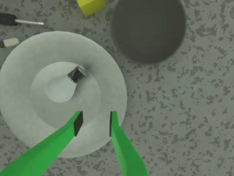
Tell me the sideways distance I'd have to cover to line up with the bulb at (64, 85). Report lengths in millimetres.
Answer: left 74mm
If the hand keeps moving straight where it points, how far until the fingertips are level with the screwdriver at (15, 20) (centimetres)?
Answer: 15.3cm
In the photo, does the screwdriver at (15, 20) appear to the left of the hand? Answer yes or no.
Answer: yes
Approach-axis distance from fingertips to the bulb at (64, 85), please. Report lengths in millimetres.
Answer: 108mm
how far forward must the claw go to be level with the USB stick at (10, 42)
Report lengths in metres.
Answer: 0.155m
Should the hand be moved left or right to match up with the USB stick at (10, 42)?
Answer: left
